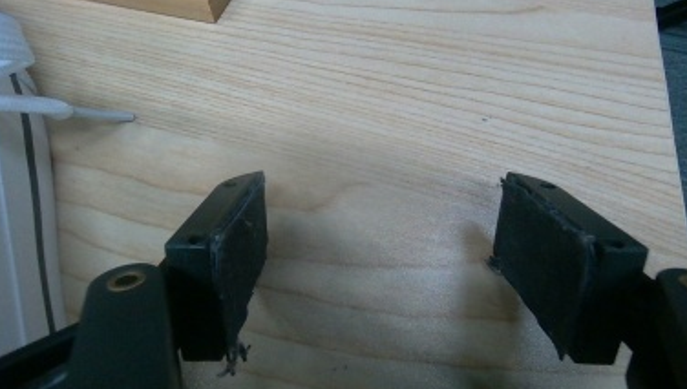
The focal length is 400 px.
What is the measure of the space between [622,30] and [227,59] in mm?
148

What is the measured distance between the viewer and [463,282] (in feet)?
0.34

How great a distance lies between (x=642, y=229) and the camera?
0.11 m

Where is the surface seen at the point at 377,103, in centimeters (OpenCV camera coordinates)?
(1.1, -3.0, 13.1)

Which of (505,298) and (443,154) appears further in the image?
(443,154)

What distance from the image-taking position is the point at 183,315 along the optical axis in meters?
0.07

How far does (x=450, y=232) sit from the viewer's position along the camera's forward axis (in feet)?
0.36

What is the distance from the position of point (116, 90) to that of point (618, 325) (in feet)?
0.50

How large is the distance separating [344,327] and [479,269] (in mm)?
38

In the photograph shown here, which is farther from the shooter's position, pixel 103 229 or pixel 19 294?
pixel 103 229

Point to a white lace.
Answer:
(11, 103)

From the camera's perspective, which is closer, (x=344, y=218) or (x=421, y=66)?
(x=344, y=218)

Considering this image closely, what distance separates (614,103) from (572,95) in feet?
0.04

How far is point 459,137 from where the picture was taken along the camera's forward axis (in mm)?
124

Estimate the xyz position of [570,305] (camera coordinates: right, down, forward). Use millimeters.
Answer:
(38, 19, 67)

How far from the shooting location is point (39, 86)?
0.14 metres

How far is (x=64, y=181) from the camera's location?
11.8 cm

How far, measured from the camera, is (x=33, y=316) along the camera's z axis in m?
0.09
